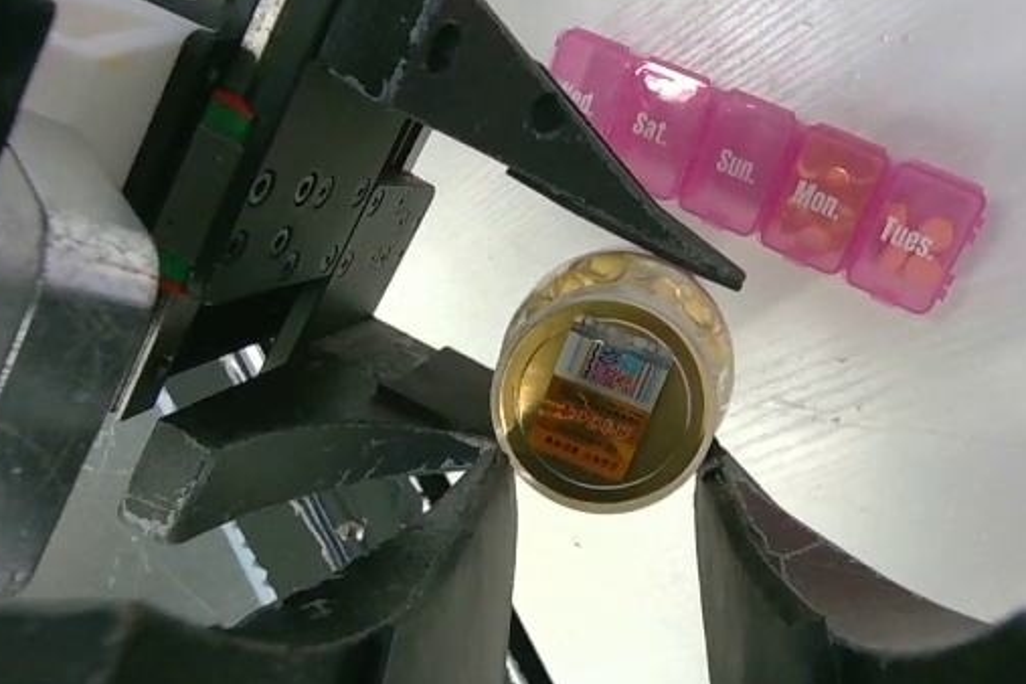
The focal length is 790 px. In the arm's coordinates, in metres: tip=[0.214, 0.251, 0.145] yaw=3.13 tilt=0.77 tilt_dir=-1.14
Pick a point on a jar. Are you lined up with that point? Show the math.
Jar: at (614, 371)
Where the gripper would land if lowered straight down: (607, 462)
Offset right in the picture ≈ 0.006 m
Offset up in the picture ≈ 0.019 m
Picture right, in the arm's axes = (cos(yaw), sin(yaw)) = (cos(3.13), sin(3.13)) = (-1.000, 0.012)
Picture up, in the arm's axes = (-sin(yaw), cos(yaw)) = (-0.012, -1.000)
Move = offset right × picture right + offset up × picture up = 0.006 × (-1.000, 0.012) + 0.019 × (-0.012, -1.000) = (-0.006, -0.019) m
New position = tip + move = (0.214, 0.251) + (-0.006, -0.019) = (0.208, 0.232) m
Length of the move = √((-0.006)² + (-0.019)²) = 0.01992 m
Lined up (within 0.02 m)? 0.01992 < 0.02, so yes
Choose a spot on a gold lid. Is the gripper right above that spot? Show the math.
Gold lid: at (660, 456)
Where the gripper would land if lowered straight down: (607, 462)
Offset right in the picture ≈ 0.013 m
Offset up in the picture ≈ 0.005 m
Picture right, in the arm's axes = (cos(yaw), sin(yaw)) = (cos(3.13), sin(3.13)) = (-1.000, 0.012)
Picture up, in the arm's axes = (-sin(yaw), cos(yaw)) = (-0.012, -1.000)
Move = offset right × picture right + offset up × picture up = 0.013 × (-1.000, 0.012) + 0.005 × (-0.012, -1.000) = (-0.013, -0.005) m
New position = tip + move = (0.214, 0.251) + (-0.013, -0.005) = (0.201, 0.246) m
Length of the move = √((-0.013)² + (-0.005)²) = 0.014 m
Lined up (within 0.02 m)? 0.014 < 0.02, so yes
